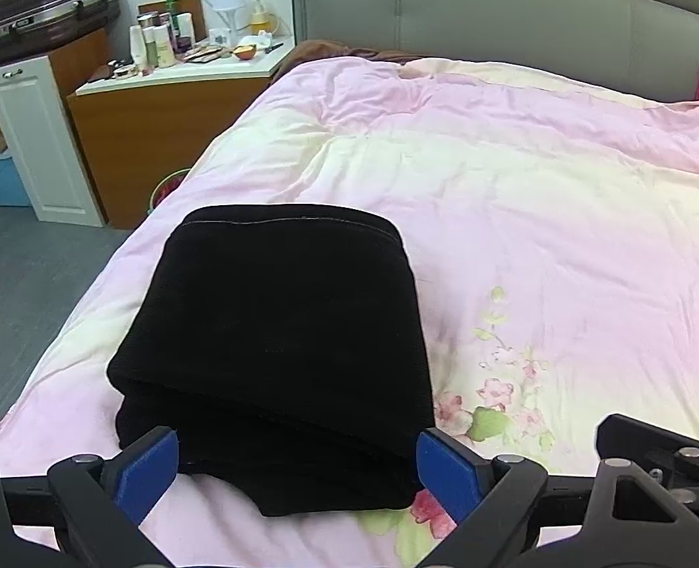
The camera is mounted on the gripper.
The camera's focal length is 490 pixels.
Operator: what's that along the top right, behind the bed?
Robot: It's a grey padded headboard.
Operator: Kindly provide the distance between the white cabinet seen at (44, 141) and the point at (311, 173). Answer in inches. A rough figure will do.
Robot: About 58 inches apart.
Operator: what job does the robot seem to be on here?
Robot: It looks like it's handling laundry on a bed, either folding it or picking it up.
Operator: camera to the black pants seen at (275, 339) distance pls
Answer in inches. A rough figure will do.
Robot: The camera is 13 inches from the black pants seen at (275, 339).
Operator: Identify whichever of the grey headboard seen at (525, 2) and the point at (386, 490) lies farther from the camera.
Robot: Probably the grey headboard seen at (525, 2).
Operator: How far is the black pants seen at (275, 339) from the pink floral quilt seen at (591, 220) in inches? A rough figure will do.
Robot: Around 18 inches.
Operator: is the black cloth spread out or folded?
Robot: It's folded into a compact stack.
